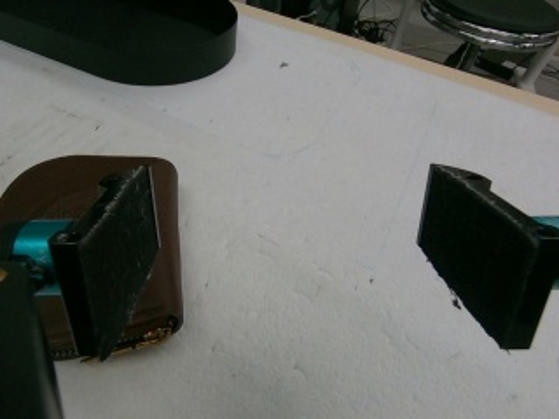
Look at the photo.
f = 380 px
Can you tell how far the spot at pixel (517,49) is from the camera? Roughly is fine. Use a full sentence. -> The distance between the lens and the spot at pixel (517,49) is 91 centimetres.
Looking at this photo, what's the depth of the spot at pixel (74,294)? Roughly is fine. Use a full sentence. -> Relative to the camera, the spot at pixel (74,294) sits at a depth of 7 centimetres.
Quick one: depth of the spot at pixel (224,187)? Roughly is fine. Use a full sentence. -> Looking through the camera, the spot at pixel (224,187) is about 24 centimetres away.
Which of the spot at pixel (292,192) and the spot at pixel (400,320) is at the front, depth-wise? Use a full sentence. -> In this photo, of the spot at pixel (292,192) and the spot at pixel (400,320), the one closer to the camera is the spot at pixel (400,320).
Checking: how far is the spot at pixel (376,88) from my camera right now? Roughly is fine. Use a full sentence. -> The spot at pixel (376,88) is at a depth of 35 centimetres.
